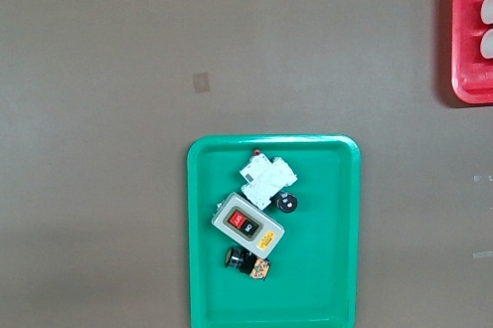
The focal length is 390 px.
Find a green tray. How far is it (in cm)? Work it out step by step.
Location: (305, 299)
Edges: (189, 239), (357, 239)
Apparent size = 357 − 189 = 168 px
Real size ≈ 26.2 cm
Distance = focal length × real size ÷ apparent size = 390 × 26.2 ÷ 168 = 60.8 cm
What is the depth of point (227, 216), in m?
0.567
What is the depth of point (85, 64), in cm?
58.7
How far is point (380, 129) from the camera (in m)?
0.603
